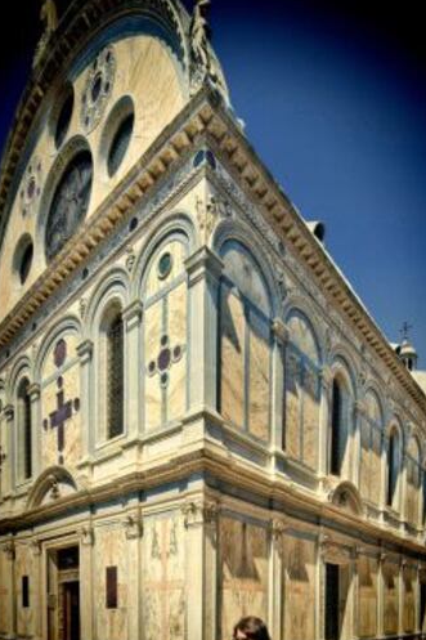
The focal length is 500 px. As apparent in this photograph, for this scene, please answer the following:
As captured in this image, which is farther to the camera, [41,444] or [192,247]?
[41,444]

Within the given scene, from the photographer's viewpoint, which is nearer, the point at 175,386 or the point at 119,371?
the point at 175,386

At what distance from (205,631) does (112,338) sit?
7.48m

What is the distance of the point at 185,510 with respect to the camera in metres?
9.23

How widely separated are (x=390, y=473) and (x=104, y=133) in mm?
16959

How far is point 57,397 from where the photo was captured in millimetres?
15000

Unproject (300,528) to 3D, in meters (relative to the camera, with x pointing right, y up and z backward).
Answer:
(2.21, -5.27, -12.39)

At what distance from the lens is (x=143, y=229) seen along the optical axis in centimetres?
1226

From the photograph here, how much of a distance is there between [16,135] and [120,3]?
24.3ft

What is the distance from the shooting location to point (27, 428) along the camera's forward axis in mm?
17578

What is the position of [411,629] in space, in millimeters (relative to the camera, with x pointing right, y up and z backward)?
(8497, -13250, -20653)

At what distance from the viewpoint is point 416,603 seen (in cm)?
2156

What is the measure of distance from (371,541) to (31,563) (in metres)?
11.3

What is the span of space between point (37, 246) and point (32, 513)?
352 inches

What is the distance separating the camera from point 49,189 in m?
17.9

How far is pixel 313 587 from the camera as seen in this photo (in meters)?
12.7

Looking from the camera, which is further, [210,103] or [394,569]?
[394,569]

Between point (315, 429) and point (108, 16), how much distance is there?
1359cm

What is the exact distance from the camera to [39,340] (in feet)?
53.8

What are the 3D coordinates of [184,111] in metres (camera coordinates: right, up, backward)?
(-0.59, 4.35, -10.80)

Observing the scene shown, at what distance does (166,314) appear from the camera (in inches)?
440

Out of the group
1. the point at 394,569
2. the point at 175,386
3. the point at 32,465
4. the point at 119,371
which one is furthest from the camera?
the point at 394,569

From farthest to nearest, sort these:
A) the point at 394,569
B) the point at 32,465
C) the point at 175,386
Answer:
the point at 394,569 → the point at 32,465 → the point at 175,386
